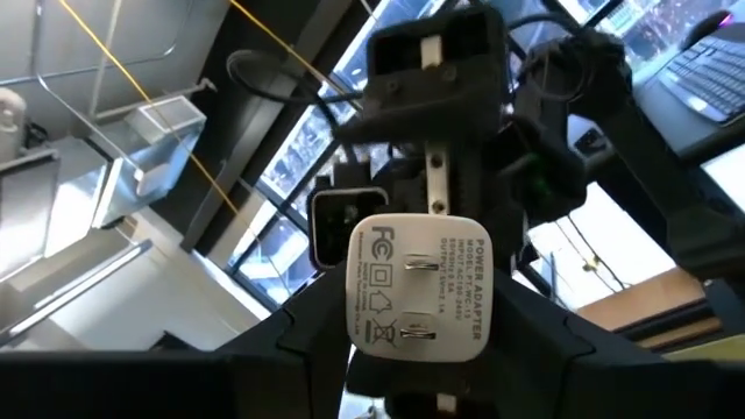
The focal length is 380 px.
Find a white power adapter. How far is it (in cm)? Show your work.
Location: (420, 257)
Edge pixels: (419, 214), (419, 361)
Apparent span = 361 − 214 = 147 px
Actual span ≈ 3.2 cm
Distance from the camera = focal length × actual span / apparent span = 380 × 3.2 / 147 = 8.3 cm
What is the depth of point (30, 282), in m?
3.325
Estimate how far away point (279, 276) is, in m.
4.746
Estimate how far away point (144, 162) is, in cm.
294.2
